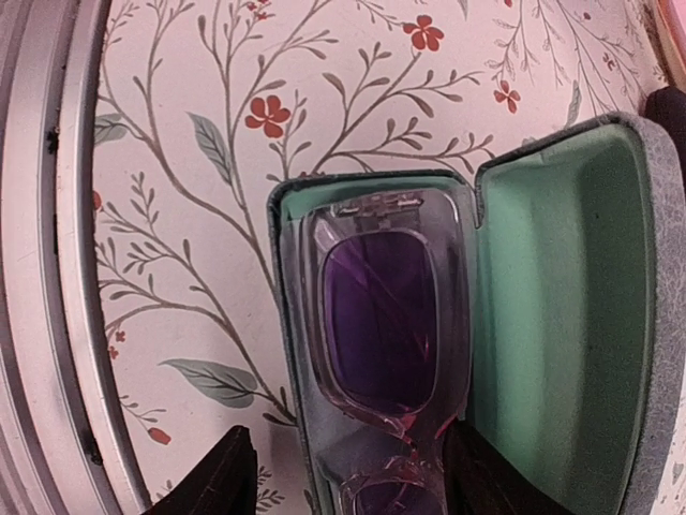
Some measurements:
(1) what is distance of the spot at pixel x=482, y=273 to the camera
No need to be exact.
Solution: Roughly 11 cm from the viewpoint.
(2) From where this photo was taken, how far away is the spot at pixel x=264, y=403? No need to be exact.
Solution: That's 12 cm.
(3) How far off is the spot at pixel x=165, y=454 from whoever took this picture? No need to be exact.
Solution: About 11 cm.
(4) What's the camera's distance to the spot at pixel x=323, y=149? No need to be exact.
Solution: It's 12 cm away.
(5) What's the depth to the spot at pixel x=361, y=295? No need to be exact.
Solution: 10 cm or so.
